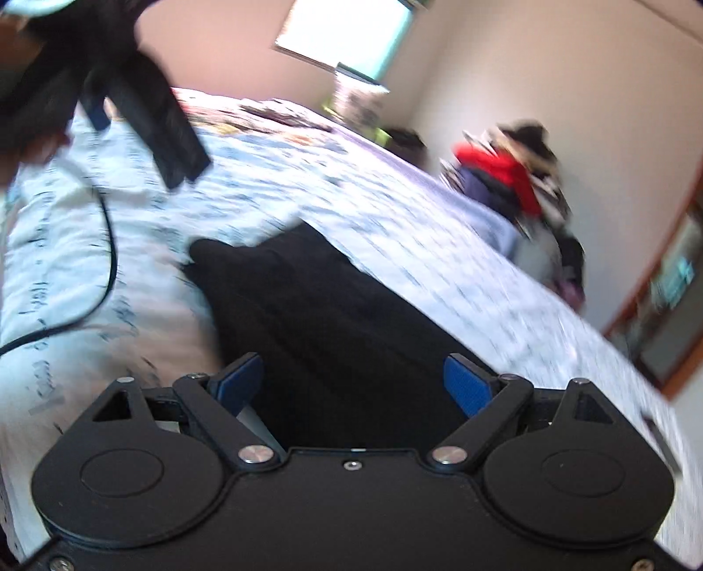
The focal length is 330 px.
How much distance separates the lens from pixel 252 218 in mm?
359

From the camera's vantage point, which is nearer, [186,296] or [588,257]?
[186,296]

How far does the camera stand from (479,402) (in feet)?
0.32

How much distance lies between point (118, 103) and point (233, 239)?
0.19 metres

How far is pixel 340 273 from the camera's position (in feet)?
1.07

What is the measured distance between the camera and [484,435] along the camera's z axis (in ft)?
0.20

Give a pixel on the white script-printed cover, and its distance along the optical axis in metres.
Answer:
(395,229), 0.545 metres

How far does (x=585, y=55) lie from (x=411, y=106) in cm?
179.5

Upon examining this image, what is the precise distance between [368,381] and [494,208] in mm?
1926

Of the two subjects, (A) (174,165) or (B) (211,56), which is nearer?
(A) (174,165)

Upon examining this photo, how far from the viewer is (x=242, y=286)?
0.24 m

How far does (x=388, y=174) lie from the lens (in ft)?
3.26

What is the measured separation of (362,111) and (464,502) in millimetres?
2658

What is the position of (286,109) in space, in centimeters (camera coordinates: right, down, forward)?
(-32.5, -80.1, 129.5)

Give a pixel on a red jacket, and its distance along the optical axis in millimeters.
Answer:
(505,175), 1805 millimeters

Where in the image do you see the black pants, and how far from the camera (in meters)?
[333, 316], 0.266 meters

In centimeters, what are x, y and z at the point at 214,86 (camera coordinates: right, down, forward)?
(-92.7, -128.0, 165.6)

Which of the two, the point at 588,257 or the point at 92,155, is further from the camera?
the point at 588,257

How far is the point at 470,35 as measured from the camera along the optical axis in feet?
7.66

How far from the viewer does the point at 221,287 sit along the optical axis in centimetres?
23.0
